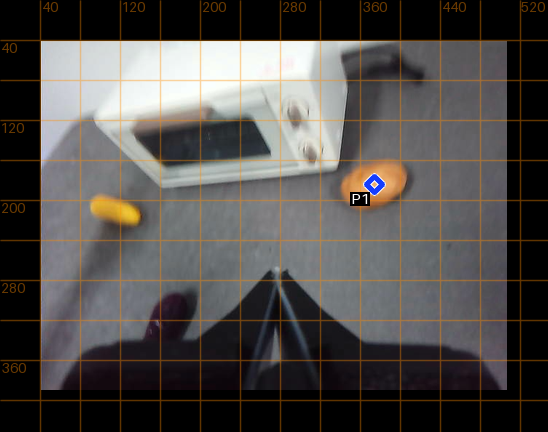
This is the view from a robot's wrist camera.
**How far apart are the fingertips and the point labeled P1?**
roughly 350 millimeters

